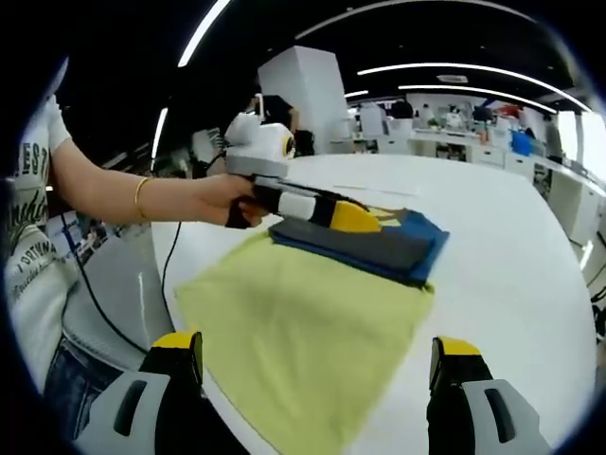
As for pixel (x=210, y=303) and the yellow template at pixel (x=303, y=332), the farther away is pixel (x=210, y=303).
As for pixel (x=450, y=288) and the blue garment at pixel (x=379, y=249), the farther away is the blue garment at pixel (x=379, y=249).
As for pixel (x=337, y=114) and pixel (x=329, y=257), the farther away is pixel (x=337, y=114).
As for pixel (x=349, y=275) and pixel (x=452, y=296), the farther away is pixel (x=349, y=275).
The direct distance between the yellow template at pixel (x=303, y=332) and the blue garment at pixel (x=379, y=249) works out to 6.6 in.
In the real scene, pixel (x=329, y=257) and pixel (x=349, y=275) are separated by 2.0 in, point to point.
